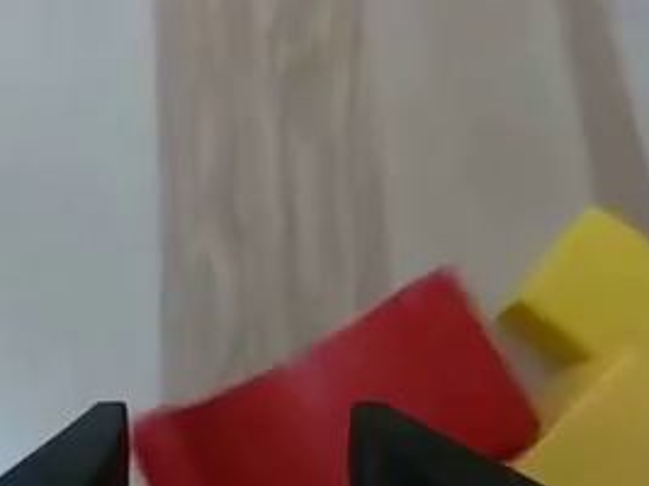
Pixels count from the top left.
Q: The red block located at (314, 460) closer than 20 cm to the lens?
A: yes
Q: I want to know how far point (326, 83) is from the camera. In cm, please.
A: In camera coordinates, point (326, 83) has a depth of 17.6 cm.
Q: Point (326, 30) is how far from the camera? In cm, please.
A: Point (326, 30) appears at a camera distance of 18.0 cm.
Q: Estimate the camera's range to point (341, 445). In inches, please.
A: In this image, the depth of point (341, 445) is roughly 5.3 in.
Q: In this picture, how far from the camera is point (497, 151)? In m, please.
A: In this image, the depth of point (497, 151) is roughly 0.177 m.
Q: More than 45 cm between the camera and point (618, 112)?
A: no
